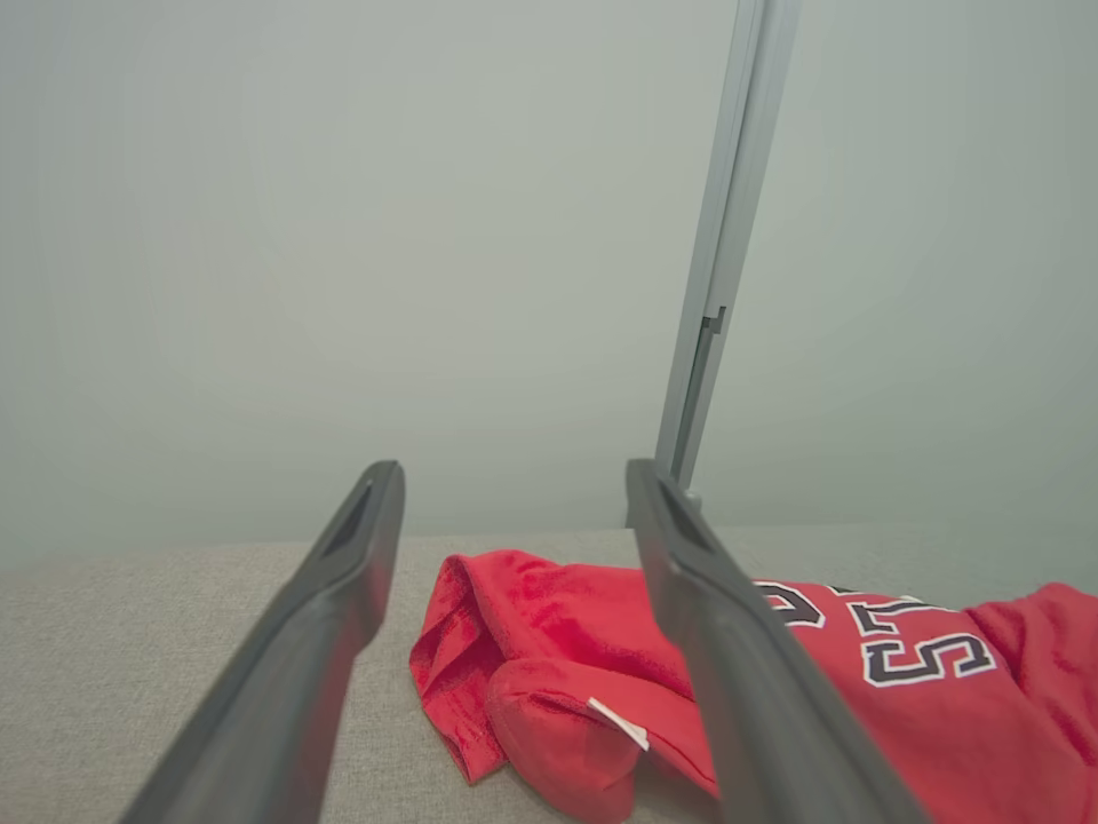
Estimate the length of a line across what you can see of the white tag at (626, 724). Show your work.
Physical span ≈ 2.6 cm
Edges: (592, 697), (648, 742)
Apparent span = √((648 - 592)² + (742 - 697)²) = 72 px
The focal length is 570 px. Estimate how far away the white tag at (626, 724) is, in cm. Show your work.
Distance = focal length · physical span / apparent span = 570 · 2.6 / 72 = 20.6 cm
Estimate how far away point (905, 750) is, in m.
0.239
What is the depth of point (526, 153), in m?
0.587
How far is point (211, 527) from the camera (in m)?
0.690
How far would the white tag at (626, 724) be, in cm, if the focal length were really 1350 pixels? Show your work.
Distance = focal length · physical span / apparent span = 1350 · 2.6 / 72 = 48.8 cm
